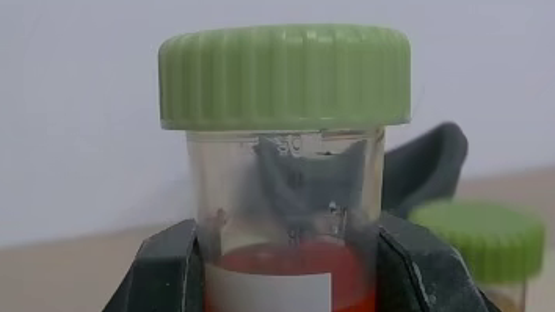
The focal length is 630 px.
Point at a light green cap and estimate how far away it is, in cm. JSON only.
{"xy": [320, 77], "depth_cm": 7.0}
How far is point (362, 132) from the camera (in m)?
0.076
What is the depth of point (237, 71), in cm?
7.0
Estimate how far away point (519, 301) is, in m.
0.162
